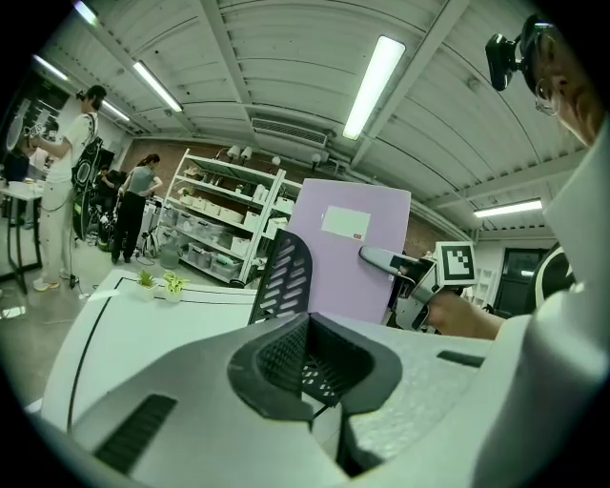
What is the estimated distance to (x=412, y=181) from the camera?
7.923 feet

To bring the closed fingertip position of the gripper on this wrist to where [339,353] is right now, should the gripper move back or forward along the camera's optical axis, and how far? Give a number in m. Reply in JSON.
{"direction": "back", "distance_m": 0.031}

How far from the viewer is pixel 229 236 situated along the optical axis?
214.4cm

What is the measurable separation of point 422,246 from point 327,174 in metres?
2.801

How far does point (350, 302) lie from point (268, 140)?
3.010 meters

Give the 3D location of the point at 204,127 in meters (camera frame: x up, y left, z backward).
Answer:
(2.940, 2.616, -2.598)

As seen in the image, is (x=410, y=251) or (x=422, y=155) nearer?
(x=422, y=155)

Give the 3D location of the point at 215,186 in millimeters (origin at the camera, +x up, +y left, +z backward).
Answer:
(951, 1543, -2102)

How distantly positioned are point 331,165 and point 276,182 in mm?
1258

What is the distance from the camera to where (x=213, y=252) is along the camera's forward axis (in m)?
2.067

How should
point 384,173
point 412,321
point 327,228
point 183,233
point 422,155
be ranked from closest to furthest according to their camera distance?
point 412,321 < point 327,228 < point 422,155 < point 183,233 < point 384,173

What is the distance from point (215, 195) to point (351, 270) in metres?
3.316

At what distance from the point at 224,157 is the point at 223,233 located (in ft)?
4.906

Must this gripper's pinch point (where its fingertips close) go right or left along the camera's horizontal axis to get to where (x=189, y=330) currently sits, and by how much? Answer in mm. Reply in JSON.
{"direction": "left", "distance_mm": 315}

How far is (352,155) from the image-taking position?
2473 mm

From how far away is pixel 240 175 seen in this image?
2.469 metres

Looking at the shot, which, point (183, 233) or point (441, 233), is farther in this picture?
point (441, 233)

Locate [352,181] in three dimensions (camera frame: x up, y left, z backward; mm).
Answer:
(1189, -869, -2609)

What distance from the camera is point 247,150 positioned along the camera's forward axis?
6.957 ft

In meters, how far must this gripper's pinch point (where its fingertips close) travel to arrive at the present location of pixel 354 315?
0.175

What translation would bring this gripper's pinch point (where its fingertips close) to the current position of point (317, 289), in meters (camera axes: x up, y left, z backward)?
(-0.040, -0.013, -0.167)

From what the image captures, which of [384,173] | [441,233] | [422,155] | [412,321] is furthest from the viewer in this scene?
[441,233]

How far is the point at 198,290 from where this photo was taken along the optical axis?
0.468 meters

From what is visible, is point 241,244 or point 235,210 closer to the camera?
point 241,244

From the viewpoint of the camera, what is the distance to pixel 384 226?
252 mm

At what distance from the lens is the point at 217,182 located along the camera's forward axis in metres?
2.134

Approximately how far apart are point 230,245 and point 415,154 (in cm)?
329.9
